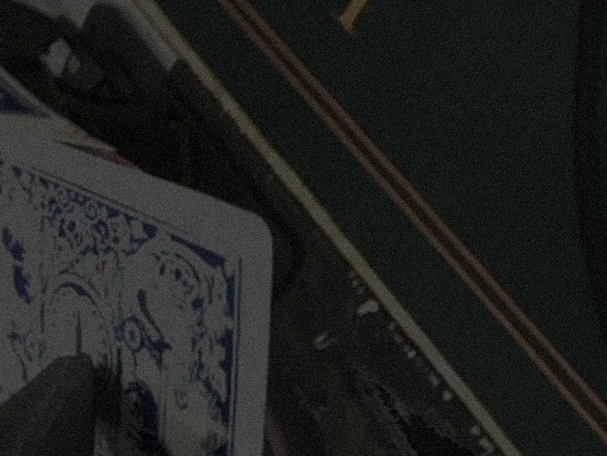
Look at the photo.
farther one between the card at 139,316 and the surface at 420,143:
The surface at 420,143
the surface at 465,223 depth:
38.1 centimetres
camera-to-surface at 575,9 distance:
34.4 centimetres
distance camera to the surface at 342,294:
42.7 centimetres
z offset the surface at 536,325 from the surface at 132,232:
22.7 centimetres
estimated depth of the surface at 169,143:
46.5 centimetres
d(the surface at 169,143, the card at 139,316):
33.4 centimetres
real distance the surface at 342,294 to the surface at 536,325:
9.5 centimetres
